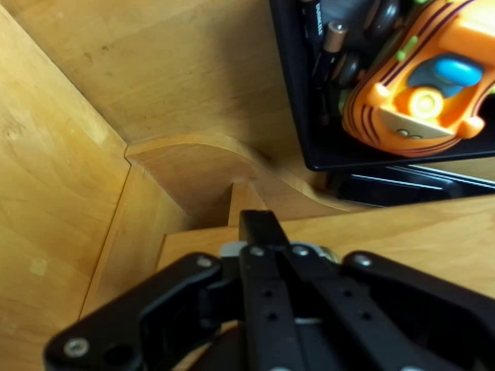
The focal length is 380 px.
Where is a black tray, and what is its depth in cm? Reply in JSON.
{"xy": [334, 152], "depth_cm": 31.5}
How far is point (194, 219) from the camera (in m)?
0.483
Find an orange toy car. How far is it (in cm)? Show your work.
Position in the image: (449, 63)
Edges: (397, 41), (481, 101)
Span in pixels = √((481 - 397)² + (101 - 41)²) = 103 px
Real span ≈ 6.1 cm
Depth = focal length × real span / span in pixels = 380 × 6.1 / 103 = 22.5 cm
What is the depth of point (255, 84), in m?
0.318
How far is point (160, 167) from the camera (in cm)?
40.8
